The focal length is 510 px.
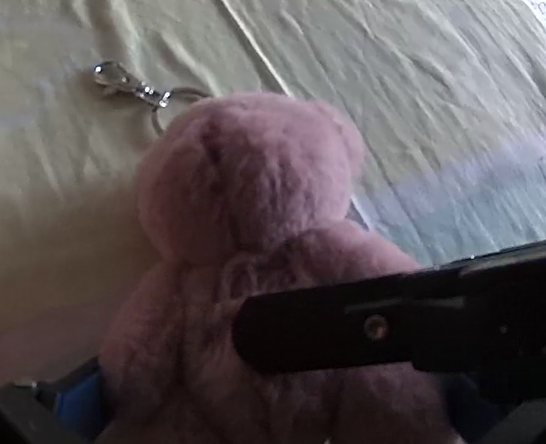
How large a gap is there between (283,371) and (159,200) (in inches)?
2.25

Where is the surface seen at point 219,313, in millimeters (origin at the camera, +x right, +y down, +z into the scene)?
(-13, 23, 124)

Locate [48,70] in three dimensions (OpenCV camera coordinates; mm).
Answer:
(-95, -64, 192)

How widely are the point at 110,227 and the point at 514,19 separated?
0.903 feet

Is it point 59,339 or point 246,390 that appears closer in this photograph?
point 246,390

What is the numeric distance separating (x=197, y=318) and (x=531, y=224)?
6.54 inches

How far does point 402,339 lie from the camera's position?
0.087m

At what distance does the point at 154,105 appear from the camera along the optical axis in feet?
0.639

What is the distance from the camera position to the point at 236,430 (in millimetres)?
117

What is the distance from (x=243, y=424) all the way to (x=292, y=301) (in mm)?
37

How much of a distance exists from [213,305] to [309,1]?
0.591 ft

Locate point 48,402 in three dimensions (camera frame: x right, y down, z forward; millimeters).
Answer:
(-47, 37, 93)

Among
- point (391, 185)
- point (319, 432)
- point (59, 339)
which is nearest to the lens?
point (319, 432)

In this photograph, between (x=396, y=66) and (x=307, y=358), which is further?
(x=396, y=66)

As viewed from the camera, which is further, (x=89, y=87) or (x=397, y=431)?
(x=89, y=87)

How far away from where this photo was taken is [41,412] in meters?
0.082

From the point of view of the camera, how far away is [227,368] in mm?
116

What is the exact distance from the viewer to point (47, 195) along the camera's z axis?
0.559 ft

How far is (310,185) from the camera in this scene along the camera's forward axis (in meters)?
0.127

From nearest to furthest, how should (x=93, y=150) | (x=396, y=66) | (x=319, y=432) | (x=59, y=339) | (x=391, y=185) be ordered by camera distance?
(x=319, y=432) < (x=59, y=339) < (x=93, y=150) < (x=391, y=185) < (x=396, y=66)

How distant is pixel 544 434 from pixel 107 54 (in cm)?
20.5

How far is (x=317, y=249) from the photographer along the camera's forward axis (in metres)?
0.123

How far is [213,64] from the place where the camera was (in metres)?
0.210
